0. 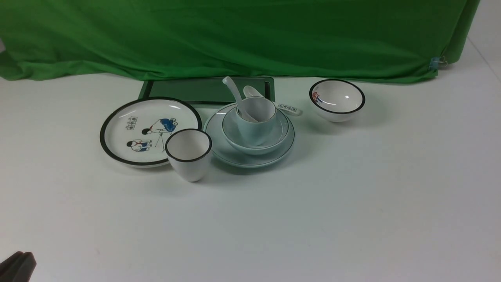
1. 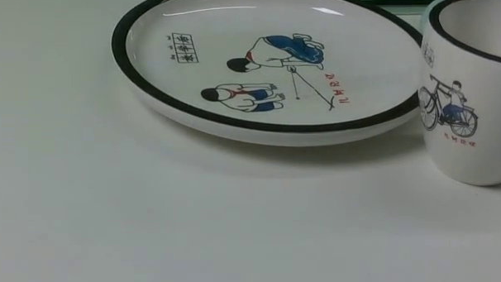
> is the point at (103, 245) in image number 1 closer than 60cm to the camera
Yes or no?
Yes
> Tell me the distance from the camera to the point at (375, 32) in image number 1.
47.9cm
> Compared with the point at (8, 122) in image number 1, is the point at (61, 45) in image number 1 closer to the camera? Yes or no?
No
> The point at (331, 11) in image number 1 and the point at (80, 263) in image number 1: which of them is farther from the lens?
The point at (331, 11) in image number 1
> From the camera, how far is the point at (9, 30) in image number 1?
47.5cm
